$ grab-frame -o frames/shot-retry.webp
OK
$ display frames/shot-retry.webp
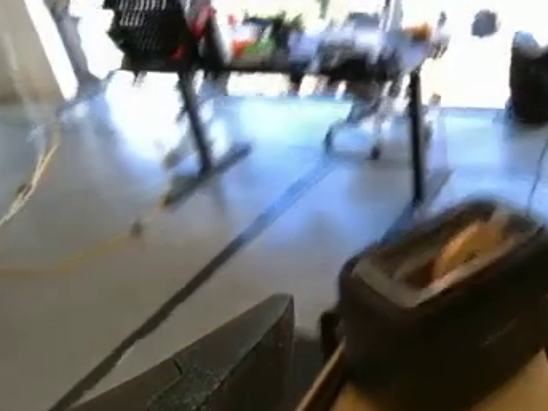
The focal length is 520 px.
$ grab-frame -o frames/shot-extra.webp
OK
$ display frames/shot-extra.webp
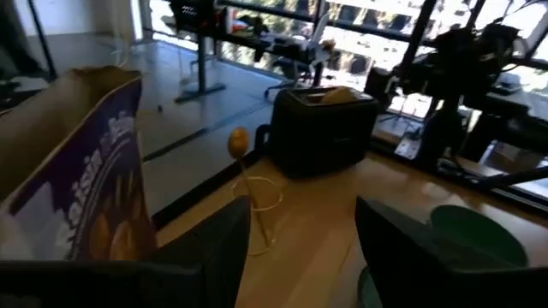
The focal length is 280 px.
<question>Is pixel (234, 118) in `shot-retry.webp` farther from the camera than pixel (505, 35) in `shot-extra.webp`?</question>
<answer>Yes</answer>
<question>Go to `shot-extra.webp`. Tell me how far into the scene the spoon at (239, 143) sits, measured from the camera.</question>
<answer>Around 45cm</answer>
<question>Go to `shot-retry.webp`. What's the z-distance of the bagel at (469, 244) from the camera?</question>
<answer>Around 51cm</answer>
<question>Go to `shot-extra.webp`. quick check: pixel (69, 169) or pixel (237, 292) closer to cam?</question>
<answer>Pixel (237, 292)</answer>
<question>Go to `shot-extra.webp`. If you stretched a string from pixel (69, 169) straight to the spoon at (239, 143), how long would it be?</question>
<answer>Around 31cm</answer>
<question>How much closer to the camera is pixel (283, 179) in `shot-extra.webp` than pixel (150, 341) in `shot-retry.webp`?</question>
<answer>137cm</answer>
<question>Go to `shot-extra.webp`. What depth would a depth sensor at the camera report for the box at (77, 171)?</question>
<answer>Around 15cm</answer>
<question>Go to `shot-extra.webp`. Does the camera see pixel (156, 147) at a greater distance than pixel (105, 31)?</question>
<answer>No</answer>
